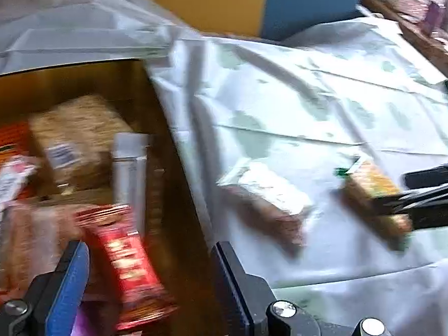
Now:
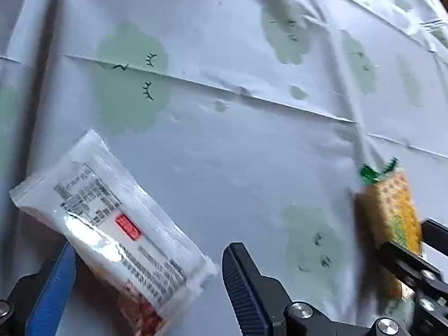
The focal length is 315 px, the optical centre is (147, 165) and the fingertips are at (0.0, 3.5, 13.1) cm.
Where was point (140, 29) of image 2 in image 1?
[244, 112]
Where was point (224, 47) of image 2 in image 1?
[286, 116]
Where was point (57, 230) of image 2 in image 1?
[246, 195]
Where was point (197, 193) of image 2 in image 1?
[298, 183]
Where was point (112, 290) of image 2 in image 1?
[278, 219]
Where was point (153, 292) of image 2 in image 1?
[298, 222]
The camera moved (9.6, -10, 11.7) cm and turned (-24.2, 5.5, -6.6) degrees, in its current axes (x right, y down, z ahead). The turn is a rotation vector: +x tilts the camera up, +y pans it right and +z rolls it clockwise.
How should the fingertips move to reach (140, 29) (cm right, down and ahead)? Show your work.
Match in image 1: (244, 112)
Lens distortion: too large to triangulate
Estimated depth ≈ 17.8 cm
Right of the camera ≈ -0.4 cm
Down from the camera ≈ -8.2 cm
Offset = (right, down, depth) − fingertips = (-0.4, -8.2, 17.8) − (0.0, 3.5, 13.1) = (-0.4, -11.7, 4.7) cm
Between the fingers? no
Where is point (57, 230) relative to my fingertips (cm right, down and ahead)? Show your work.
Match in image 1: (246, 195)
Lens distortion: small
With the camera's turn undone = (246, 195) rotated by (24.2, -5.5, 6.6) degrees = (221, 69)
Shift in x = 221 − 57 = 164 px
Pixels from centre = 221 − 147 = 74 px
Depth = (focal length × move right − pixels from centre × move ahead) ÷ shift = (315 × 9.6 − 74 × 11.7) ÷ 164 = (3024 − 865.8) ÷ 164 = 2158.2 ÷ 164 = 13.2 cm
Right of the camera ≈ -3.9 cm
Down from the camera ≈ 2.8 cm
Offset = (right, down, depth) − fingertips = (-3.9, 2.8, 13.2) − (0.0, 3.5, 13.1) = (-3.9, -0.7, 0.1) cm
Between the fingers? maybe
